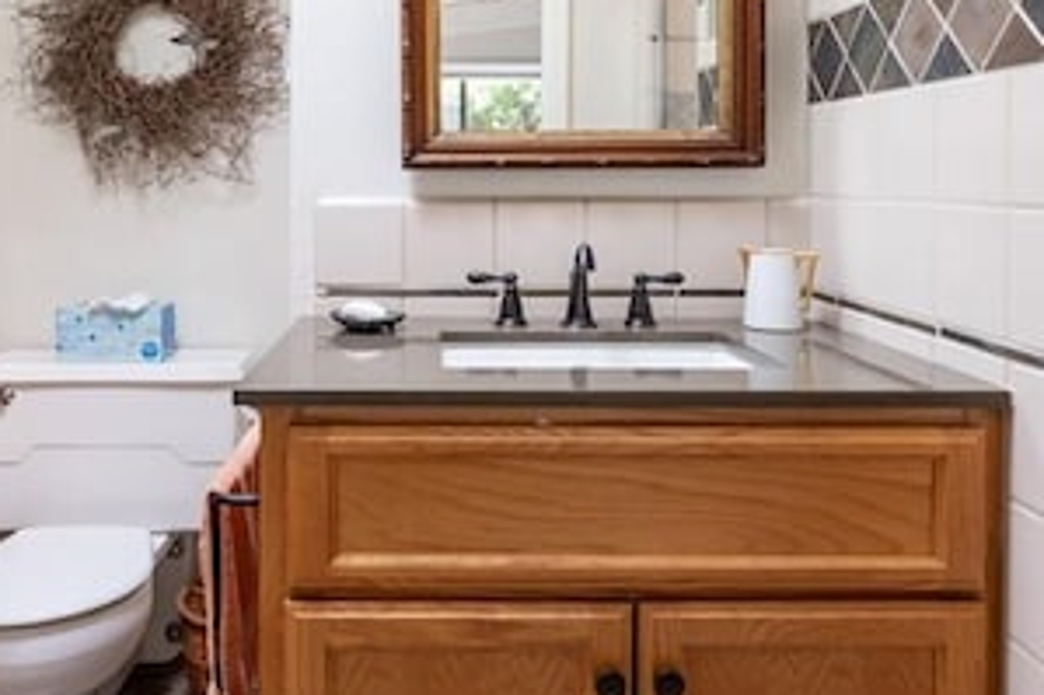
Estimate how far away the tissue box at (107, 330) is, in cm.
225.0
